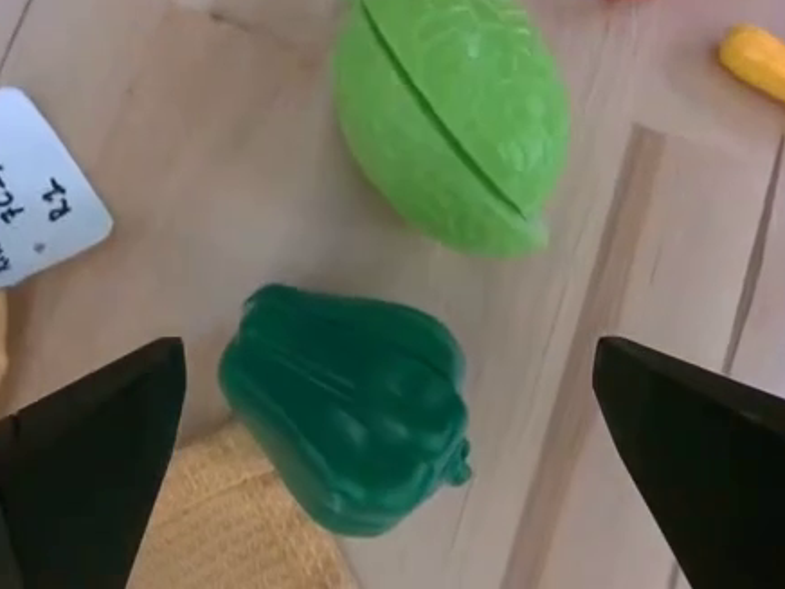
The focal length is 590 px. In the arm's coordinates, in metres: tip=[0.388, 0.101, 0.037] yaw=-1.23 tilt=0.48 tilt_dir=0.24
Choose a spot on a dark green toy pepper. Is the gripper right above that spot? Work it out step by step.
Dark green toy pepper: pixel (341, 371)
Going straight down, the gripper lands at: (402, 360)
Offset right in the image: about -0.011 m
Offset up in the image: about -0.002 m
Image right, in the arm's axes = (cos(yaw), sin(yaw)) = (cos(-1.23), sin(-1.23)) = (0.334, -0.942)
Image up, in the arm's axes = (-sin(yaw), cos(yaw)) = (0.942, 0.334)
Move = offset right * image right + offset up * image up = -0.011 * (0.334, -0.942) + (-0.002) * (0.942, 0.334) = (-0.006, 0.010) m
Goal = tip + move = (0.388, 0.101) + (-0.006, 0.010) = (0.382, 0.111) m
Distance to move = sqrt((-0.006)^2 + 0.010^2) = 0.012 m
Lined up (within 0.02 m)? 0.012 < 0.02, so yes
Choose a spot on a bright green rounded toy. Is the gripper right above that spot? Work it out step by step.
Bright green rounded toy: pixel (449, 85)
Going straight down, the gripper lands at: (402, 360)
Offset right in the image: about 0.009 m
Offset up in the image: about 0.052 m
Image right, in the arm's axes = (cos(yaw), sin(yaw)) = (cos(-1.23), sin(-1.23)) = (0.334, -0.942)
Image up, in the arm's axes = (-sin(yaw), cos(yaw)) = (0.942, 0.334)
Move = offset right * image right + offset up * image up = 0.009 * (0.334, -0.942) + 0.052 * (0.942, 0.334) = (0.052, 0.009) m
Goal = tip + move = (0.388, 0.101) + (0.052, 0.009) = (0.440, 0.110) m
Distance to move = sqrt(0.052^2 + 0.009^2) = 0.053 m
Lined up (within 0.02 m)? 0.053 >= 0.02, so no
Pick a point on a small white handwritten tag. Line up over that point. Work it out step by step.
Small white handwritten tag: pixel (20, 209)
Going straight down, the gripper lands at: (402, 360)
Offset right in the image: about -0.091 m
Offset up in the image: about 0.036 m
Image right, in the arm's axes = (cos(yaw), sin(yaw)) = (cos(-1.23), sin(-1.23)) = (0.334, -0.942)
Image up, in the arm's axes = (-sin(yaw), cos(yaw)) = (0.942, 0.334)
Move = offset right * image right + offset up * image up = -0.091 * (0.334, -0.942) + 0.036 * (0.942, 0.334) = (0.004, 0.098) m
Goal = tip + move = (0.388, 0.101) + (0.004, 0.098) = (0.392, 0.199) m
Distance to move = sqrt(0.004^2 + 0.098^2) = 0.098 m
Lined up to begin with (within 0.02 m)? 0.098 >= 0.02, so no
